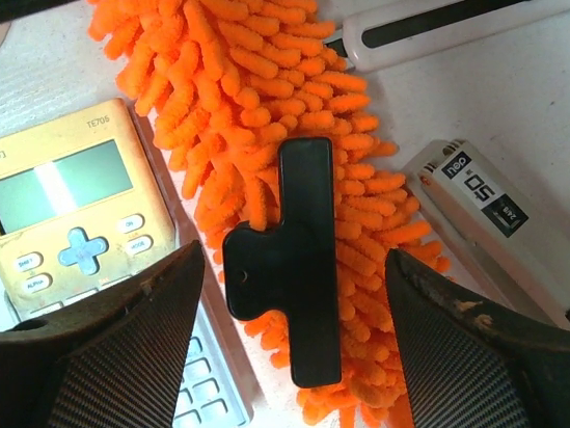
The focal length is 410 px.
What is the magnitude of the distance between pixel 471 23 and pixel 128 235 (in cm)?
18.9

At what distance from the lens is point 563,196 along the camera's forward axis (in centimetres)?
21.5

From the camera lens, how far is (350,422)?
18.4cm

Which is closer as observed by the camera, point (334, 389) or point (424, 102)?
point (334, 389)

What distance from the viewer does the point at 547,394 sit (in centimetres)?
5.3

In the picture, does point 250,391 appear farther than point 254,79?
Yes

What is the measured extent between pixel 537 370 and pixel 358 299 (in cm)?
11.8

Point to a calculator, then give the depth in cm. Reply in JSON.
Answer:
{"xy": [82, 212], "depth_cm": 18.1}

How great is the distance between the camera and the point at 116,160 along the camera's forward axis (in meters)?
0.181

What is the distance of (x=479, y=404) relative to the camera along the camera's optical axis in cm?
7.0

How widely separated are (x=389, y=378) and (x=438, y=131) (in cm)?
12.2

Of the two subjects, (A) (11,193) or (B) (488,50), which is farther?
(B) (488,50)

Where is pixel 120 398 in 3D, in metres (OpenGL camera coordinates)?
(-0.032, -0.036, -0.083)

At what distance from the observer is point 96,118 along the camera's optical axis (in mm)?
179

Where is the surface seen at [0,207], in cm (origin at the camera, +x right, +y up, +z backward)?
(-12.2, 0.3, -17.9)

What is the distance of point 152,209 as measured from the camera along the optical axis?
0.184 meters

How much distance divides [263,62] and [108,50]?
0.215 ft

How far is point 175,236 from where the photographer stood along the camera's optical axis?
0.188m
